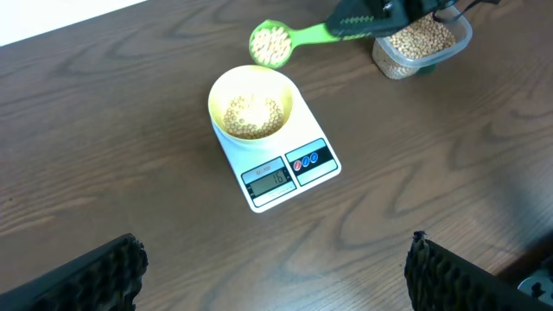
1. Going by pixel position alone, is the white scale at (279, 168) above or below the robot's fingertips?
The white scale at (279, 168) appears above the robot's fingertips in the photo.
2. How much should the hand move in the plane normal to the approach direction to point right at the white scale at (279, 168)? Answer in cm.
Go 0.2 centimeters right and 13.1 centimeters down.
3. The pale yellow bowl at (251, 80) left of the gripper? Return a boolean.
True
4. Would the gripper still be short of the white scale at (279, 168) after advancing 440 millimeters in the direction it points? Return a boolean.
False
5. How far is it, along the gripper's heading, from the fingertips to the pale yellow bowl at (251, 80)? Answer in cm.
Something like 35.9 centimeters.
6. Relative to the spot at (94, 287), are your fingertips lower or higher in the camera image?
The fingertips are higher in the camera image.
